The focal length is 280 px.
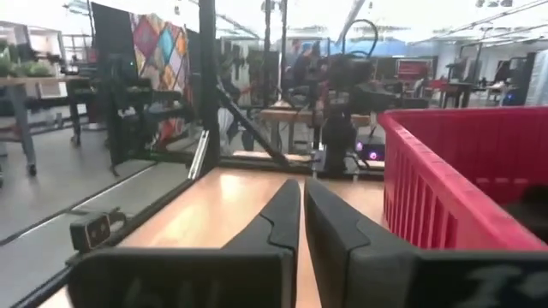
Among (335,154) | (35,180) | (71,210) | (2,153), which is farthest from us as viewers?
(2,153)

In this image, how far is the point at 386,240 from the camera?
6.3 centimetres

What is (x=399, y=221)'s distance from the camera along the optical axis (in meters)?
0.388

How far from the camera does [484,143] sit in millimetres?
532

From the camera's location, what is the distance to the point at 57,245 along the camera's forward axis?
1.829 metres

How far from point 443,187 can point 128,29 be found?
3898 millimetres

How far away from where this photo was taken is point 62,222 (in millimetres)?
2129

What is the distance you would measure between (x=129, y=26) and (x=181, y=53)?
930mm

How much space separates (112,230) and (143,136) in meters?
0.478

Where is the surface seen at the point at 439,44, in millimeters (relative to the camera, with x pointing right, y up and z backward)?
(2844, 1852, -4692)

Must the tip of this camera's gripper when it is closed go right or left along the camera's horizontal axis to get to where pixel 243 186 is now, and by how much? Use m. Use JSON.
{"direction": "left", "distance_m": 0.086}

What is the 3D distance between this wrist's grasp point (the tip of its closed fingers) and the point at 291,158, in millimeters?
743

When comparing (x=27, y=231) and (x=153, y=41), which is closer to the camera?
(x=27, y=231)

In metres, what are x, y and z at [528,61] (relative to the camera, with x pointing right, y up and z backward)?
(4.243, 1.527, -4.557)

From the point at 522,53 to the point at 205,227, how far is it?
20.231ft

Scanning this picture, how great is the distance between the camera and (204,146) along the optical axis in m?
0.781

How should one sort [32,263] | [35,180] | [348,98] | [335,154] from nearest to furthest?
1. [348,98]
2. [335,154]
3. [32,263]
4. [35,180]

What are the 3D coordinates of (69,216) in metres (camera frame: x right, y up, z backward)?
(-1.636, -0.513, -2.198)

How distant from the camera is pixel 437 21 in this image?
444.2 centimetres

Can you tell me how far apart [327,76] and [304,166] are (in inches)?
10.05

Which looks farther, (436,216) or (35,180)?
(35,180)

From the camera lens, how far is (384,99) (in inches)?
20.92

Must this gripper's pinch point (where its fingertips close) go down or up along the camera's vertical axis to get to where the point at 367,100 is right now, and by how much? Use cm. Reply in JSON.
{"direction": "up", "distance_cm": 12.4}

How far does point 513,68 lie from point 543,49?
431mm

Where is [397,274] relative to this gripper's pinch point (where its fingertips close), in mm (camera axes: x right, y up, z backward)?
(7, 1, 70)

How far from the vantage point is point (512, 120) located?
51.2cm
